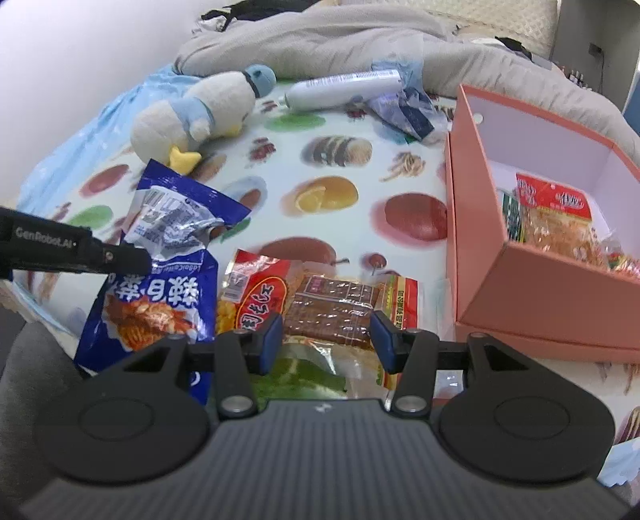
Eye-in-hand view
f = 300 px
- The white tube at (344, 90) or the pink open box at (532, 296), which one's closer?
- Going with the pink open box.
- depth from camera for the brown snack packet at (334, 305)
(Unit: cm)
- Close to 16.1 cm.
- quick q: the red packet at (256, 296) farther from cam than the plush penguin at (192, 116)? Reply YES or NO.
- NO
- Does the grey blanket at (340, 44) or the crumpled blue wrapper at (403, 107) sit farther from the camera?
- The grey blanket is more distant.
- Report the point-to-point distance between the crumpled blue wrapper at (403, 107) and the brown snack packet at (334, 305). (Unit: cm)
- Roughly 40.3 cm in a straight line.
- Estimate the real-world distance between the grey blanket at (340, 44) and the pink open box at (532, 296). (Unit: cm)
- About 70.1 cm apart.
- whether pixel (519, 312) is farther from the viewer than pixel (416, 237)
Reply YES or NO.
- NO
